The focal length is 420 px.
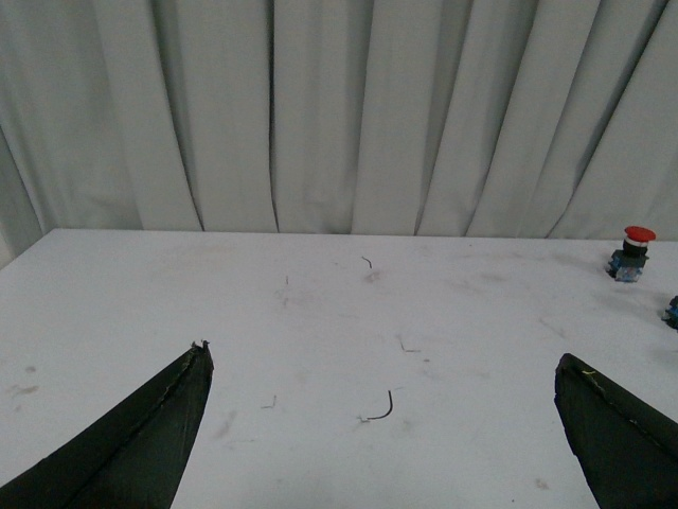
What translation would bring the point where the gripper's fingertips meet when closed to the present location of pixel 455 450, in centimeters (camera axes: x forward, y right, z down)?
(26.6, 9.2, 14.4)

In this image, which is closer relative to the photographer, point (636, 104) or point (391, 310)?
point (391, 310)

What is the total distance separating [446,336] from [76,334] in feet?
1.394

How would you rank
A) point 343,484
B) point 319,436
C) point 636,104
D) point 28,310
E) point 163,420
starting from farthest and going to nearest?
point 636,104 → point 28,310 → point 319,436 → point 343,484 → point 163,420

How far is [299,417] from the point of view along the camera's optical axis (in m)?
0.390

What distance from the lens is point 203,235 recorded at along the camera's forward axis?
0.685 meters

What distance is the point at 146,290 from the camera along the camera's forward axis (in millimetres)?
553

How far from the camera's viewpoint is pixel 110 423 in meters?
0.071

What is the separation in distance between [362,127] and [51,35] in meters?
0.404

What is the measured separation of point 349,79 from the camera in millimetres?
551

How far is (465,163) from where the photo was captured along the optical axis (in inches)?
24.52

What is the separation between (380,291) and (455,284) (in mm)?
108

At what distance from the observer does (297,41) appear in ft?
1.696

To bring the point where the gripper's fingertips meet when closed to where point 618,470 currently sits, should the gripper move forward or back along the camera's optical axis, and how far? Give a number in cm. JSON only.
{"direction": "back", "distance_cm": 2.1}

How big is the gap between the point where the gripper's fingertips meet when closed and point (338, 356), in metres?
0.369

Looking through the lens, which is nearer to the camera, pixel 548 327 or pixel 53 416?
pixel 53 416

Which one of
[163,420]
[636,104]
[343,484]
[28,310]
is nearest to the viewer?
[163,420]

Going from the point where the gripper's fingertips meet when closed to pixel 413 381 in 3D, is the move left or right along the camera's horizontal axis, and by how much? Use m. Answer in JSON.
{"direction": "right", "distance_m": 0.068}

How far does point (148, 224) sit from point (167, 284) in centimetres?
16.4

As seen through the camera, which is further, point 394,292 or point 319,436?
point 394,292

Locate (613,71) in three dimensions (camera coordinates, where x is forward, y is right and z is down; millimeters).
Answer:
(547, 359, -247)

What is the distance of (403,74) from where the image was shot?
539 mm

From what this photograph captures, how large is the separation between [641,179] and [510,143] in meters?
0.237

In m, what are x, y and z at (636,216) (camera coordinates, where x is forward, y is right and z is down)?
(0.691, 0.490, -0.072)

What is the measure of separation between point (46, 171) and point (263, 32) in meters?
0.389

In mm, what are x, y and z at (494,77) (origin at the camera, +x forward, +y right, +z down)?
(557, 206, -242)

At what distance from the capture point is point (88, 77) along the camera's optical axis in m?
0.549
